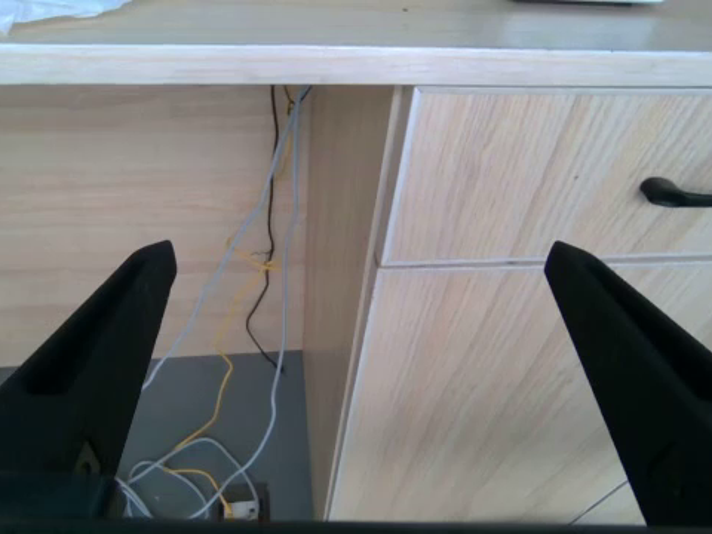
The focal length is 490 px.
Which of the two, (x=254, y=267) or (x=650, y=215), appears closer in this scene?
(x=650, y=215)

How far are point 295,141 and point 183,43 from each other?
0.500 metres

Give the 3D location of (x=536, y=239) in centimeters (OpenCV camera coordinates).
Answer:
(13.4, -2.0, 37.1)

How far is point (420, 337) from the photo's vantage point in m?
0.443

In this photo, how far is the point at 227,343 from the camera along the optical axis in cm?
111.3

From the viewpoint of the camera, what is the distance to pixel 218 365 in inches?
43.52

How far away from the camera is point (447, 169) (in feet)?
0.988

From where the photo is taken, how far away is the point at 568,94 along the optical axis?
0.273 metres

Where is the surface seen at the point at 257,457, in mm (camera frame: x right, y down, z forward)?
(-207, 400, 990)

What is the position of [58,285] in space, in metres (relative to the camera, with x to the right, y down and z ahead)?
(-0.588, 0.037, 0.916)

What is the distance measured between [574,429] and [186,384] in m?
0.801

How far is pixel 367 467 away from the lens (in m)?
0.612

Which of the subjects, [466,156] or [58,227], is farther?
[58,227]

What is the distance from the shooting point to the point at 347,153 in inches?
16.63

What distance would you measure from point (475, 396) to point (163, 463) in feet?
2.395

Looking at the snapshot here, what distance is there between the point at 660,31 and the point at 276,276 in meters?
0.776

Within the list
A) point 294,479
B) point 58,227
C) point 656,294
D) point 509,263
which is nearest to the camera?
point 509,263

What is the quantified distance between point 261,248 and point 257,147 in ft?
0.722

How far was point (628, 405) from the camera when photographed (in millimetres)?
101

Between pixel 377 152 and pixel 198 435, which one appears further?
pixel 198 435

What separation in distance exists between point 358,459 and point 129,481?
2.037 feet

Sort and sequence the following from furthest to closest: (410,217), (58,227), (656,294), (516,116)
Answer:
(58,227)
(656,294)
(410,217)
(516,116)

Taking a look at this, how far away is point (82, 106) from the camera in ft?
2.178
